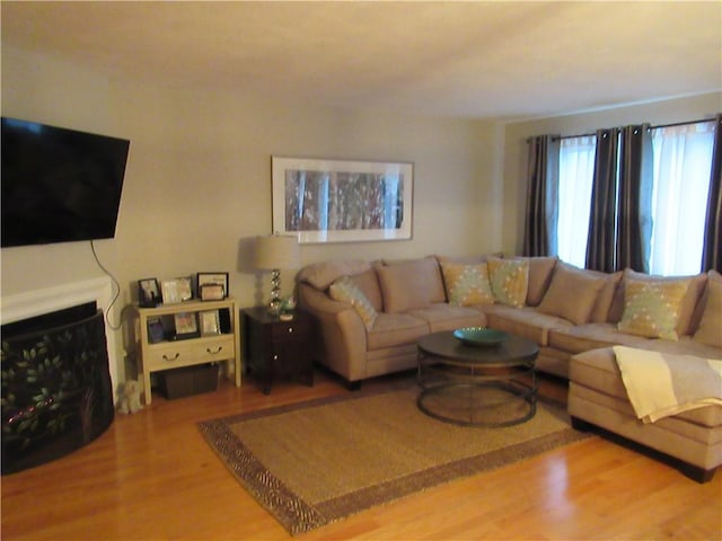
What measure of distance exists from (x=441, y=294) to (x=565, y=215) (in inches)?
57.1

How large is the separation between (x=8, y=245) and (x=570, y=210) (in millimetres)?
4564

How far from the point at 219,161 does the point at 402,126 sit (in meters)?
1.86

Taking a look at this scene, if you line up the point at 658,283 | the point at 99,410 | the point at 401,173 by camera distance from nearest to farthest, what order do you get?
the point at 99,410
the point at 658,283
the point at 401,173

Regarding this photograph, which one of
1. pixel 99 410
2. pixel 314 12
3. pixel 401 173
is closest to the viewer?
pixel 314 12

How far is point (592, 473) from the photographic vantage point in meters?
2.93

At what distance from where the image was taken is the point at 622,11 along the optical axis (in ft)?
8.11

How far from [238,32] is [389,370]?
266 cm

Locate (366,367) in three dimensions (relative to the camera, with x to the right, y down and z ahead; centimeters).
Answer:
(4, 75, 417)

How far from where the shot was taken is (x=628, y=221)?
4586mm

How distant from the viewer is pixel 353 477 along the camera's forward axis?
2869 mm

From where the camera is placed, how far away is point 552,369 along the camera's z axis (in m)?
4.26

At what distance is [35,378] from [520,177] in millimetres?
4744

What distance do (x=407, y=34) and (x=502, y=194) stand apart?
11.5 ft

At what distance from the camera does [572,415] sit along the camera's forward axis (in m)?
3.45

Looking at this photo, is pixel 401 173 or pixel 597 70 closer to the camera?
pixel 597 70

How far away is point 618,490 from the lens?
276cm

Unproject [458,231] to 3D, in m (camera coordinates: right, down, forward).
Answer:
(1.04, -0.42, 5.80)

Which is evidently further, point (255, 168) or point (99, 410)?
point (255, 168)

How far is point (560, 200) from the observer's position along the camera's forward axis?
209 inches

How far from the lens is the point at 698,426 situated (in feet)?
9.26

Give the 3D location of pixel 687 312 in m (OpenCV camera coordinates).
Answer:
(2.36, 0.31, 3.93)
